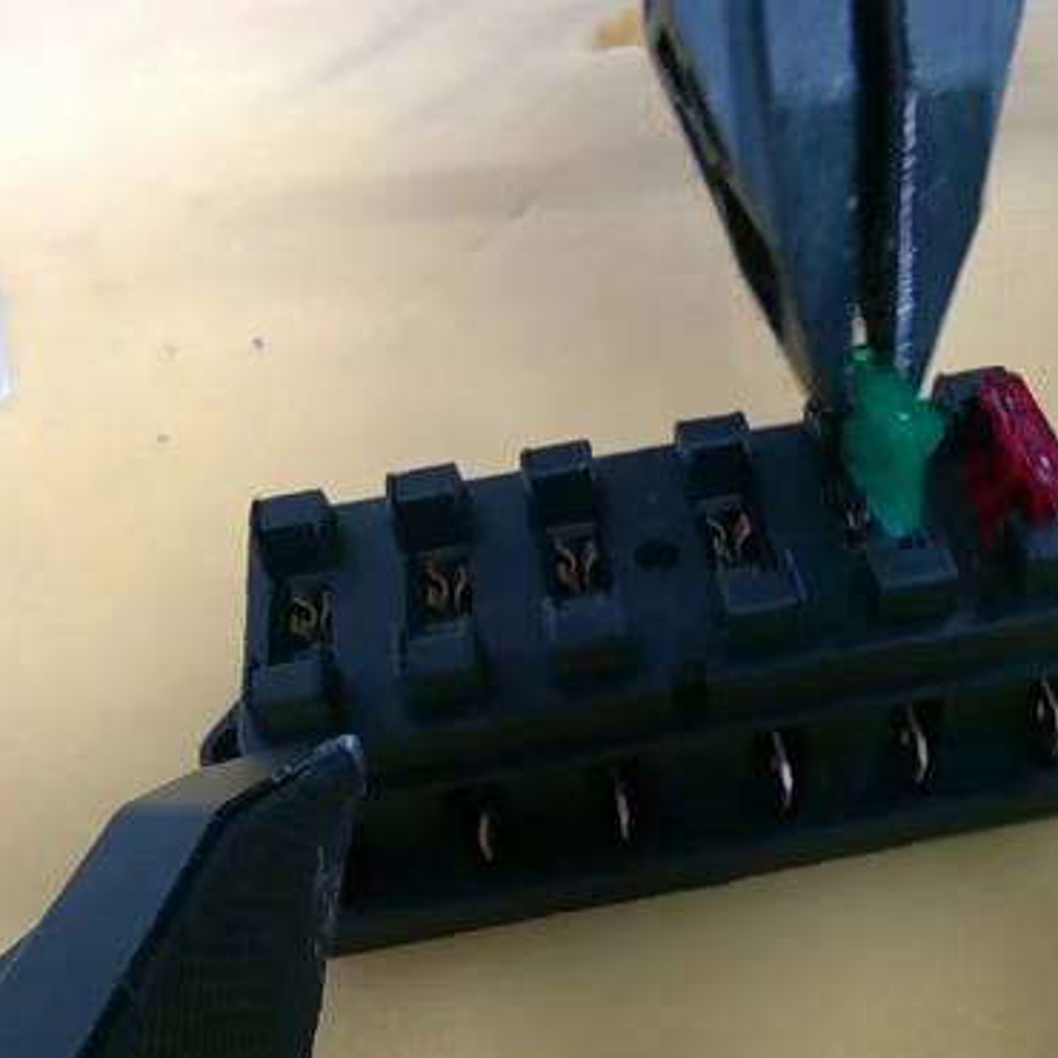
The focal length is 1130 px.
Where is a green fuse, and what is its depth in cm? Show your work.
Pixel: (887, 447)
Opposite edges: (877, 520), (902, 374)
Size in pixels = √((902 - 877)² + (520 - 374)²) = 148 px
Real size ≈ 1.4 cm
Distance = focal length × real size / size in pixels = 1130 × 1.4 / 148 = 10.7 cm
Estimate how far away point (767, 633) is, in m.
0.11
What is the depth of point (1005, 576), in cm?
11.3
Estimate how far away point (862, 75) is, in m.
0.10
